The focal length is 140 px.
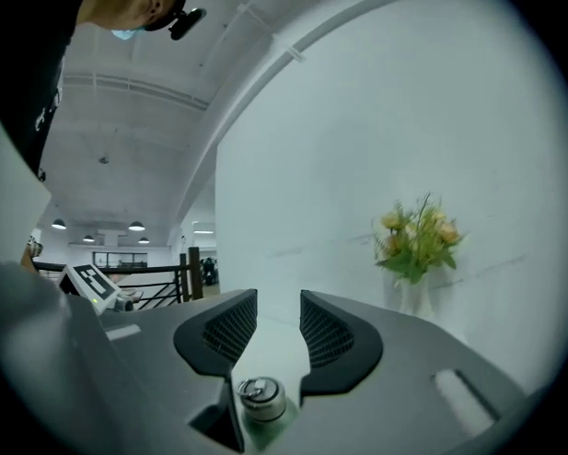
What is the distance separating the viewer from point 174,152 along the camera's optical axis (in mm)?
2308

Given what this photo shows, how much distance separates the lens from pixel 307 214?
0.465 metres

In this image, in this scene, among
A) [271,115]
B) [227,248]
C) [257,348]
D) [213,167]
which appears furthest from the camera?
[213,167]

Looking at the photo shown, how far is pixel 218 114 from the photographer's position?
1.154 m

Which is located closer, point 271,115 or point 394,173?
point 394,173

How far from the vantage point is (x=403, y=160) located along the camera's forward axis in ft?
0.874

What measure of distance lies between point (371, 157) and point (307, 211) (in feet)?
0.833

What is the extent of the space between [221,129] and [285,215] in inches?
41.42

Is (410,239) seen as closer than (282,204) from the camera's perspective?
Yes

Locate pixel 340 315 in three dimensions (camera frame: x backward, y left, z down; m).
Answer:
(-0.064, -0.030, 0.046)

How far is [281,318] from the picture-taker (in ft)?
1.717

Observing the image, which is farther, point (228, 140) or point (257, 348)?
point (228, 140)

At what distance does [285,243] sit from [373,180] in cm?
35.8

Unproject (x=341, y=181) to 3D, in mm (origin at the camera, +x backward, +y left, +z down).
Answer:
(-386, -170, -135)

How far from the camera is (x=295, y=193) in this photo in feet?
1.637

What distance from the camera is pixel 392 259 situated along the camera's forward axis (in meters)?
0.214

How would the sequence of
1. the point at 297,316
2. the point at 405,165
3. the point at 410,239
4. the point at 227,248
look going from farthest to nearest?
1. the point at 227,248
2. the point at 297,316
3. the point at 405,165
4. the point at 410,239

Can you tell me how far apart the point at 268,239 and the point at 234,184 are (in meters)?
0.466

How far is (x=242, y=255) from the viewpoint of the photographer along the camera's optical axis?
0.726 m

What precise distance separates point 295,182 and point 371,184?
0.265m

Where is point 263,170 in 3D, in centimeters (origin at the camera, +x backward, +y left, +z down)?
(-63.0, 9.6, -27.0)

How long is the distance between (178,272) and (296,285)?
2.028 m

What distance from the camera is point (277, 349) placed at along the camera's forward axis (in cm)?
34.7
